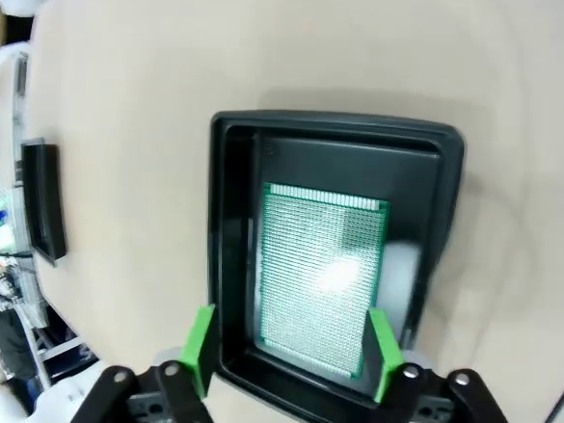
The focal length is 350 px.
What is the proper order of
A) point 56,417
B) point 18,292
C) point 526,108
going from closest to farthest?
point 526,108 → point 56,417 → point 18,292

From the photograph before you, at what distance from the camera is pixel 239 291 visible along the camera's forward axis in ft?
0.767

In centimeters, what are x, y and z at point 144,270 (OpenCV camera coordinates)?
(-13.9, 5.8, 32.6)

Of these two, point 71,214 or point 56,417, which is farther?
point 56,417

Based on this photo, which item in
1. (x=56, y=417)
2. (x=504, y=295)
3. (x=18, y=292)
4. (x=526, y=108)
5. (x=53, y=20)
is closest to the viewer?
(x=526, y=108)

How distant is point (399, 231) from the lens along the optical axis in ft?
0.579

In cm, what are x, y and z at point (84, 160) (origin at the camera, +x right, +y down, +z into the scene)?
(-24.0, -6.4, 36.9)

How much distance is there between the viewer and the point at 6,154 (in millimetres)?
1180

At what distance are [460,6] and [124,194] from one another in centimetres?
32.1

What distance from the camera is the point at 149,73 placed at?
0.271 meters

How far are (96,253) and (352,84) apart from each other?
0.364 meters

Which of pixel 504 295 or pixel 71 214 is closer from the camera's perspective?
pixel 504 295

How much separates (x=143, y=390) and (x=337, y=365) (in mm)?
155

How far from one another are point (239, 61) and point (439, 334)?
21.1 centimetres

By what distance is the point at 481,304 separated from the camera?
0.156 metres

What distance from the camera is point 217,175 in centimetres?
20.3

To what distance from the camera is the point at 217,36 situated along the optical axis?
22.3cm

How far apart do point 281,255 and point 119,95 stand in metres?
0.232

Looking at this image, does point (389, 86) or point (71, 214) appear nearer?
point (389, 86)

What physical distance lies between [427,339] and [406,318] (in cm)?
2.7

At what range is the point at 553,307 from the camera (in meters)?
0.132

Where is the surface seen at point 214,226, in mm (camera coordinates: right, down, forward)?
(-42, 9, 209)

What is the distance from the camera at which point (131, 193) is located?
31.4cm
